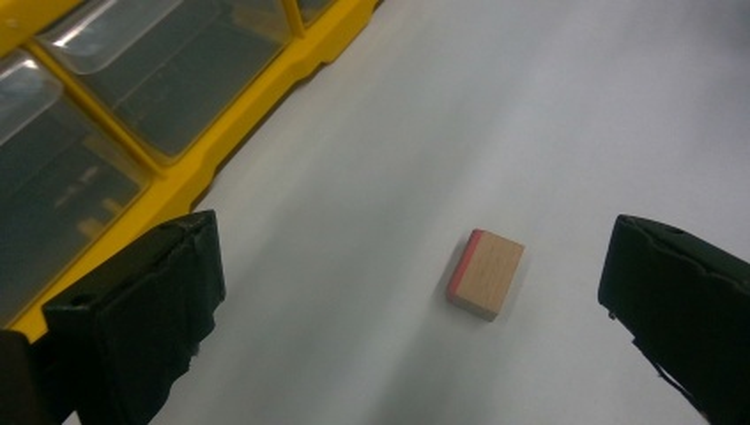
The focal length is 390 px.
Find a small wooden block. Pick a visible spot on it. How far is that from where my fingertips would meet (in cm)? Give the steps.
Where the fingertips would meet: pixel (407, 238), depth ~ 11.4 cm
Small wooden block: pixel (489, 264), depth ~ 17.3 cm
Forward = object depth - fingertip depth = 17.3 - 11.4 = 5.9 cm
Right of the fingertips ~ 4.2 cm
Down from the fingertips ~ 1.6 cm
Straight-line distance = sqrt(forward**2 + right**2 + down**2) = sqrt(5.9**2 + 4.2**2 + 1.6**2) = 7.4 cm
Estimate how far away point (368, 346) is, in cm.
17.5
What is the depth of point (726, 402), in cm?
6.2
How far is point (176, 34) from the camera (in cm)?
17.1
